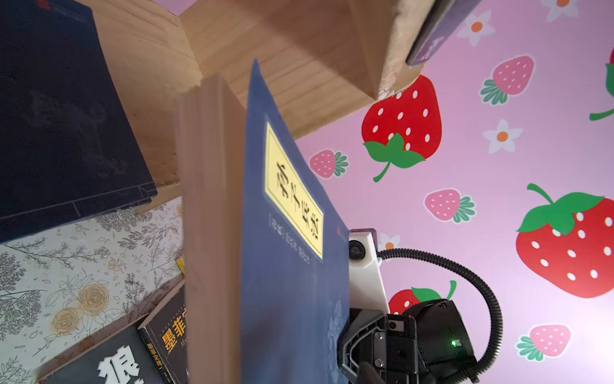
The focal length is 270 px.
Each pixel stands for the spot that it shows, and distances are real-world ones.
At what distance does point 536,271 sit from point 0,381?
0.818m

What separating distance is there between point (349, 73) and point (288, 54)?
76mm

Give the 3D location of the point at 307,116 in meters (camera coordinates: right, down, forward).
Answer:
(-0.002, -0.087, 0.351)

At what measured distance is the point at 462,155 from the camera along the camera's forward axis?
23.37 inches

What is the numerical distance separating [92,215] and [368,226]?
0.563 meters

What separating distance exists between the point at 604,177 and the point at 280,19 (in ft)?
2.022

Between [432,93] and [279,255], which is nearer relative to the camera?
[279,255]

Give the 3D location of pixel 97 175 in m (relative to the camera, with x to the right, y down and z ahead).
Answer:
(-0.138, -0.010, 0.170)

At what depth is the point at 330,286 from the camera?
0.164 metres

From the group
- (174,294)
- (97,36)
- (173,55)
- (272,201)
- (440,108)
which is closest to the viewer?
(272,201)

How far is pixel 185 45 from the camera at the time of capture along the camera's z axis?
1.205ft

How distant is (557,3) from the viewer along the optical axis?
560 mm

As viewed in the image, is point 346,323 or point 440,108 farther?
point 440,108

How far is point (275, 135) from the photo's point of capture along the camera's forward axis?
0.309ft

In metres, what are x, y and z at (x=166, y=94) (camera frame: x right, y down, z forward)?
(-0.151, -0.096, 0.289)

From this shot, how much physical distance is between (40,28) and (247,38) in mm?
224

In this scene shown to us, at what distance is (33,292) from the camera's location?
0.913 feet

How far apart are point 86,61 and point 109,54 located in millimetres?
50

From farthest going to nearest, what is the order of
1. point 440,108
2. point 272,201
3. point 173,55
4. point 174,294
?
point 440,108
point 174,294
point 173,55
point 272,201

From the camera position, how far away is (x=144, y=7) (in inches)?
12.08

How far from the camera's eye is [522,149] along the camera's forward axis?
0.566 meters

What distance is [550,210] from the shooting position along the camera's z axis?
1.809 feet

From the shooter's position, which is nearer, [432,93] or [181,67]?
[181,67]
